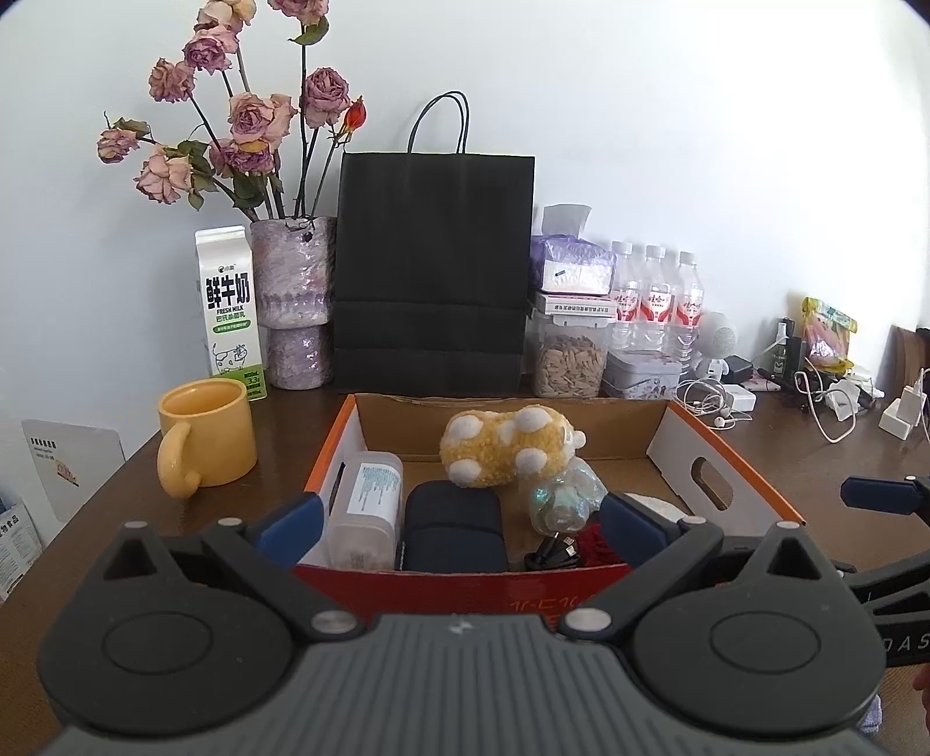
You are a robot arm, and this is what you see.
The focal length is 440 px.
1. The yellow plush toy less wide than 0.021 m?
No.
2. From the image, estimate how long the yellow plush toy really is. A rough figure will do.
0.11 m.
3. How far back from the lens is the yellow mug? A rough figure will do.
0.34 m.
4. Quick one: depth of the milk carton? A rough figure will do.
0.47 m.
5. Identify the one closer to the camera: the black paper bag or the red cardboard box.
The red cardboard box.
